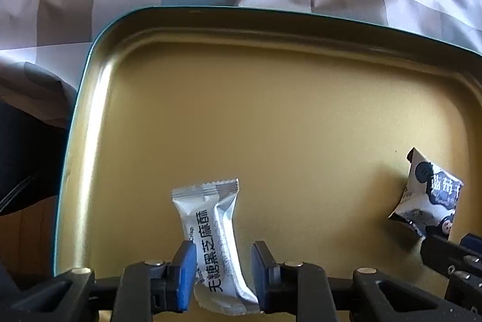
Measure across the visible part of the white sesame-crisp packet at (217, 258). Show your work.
Physical size ≈ 8.0 cm
Edge pixels: (204, 183), (227, 315)
Size in pixels = √((227 − 204)² + (315 − 183)²) = 134 px
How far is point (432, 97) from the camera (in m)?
0.22
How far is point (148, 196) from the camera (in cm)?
21.3
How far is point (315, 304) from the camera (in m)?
0.07
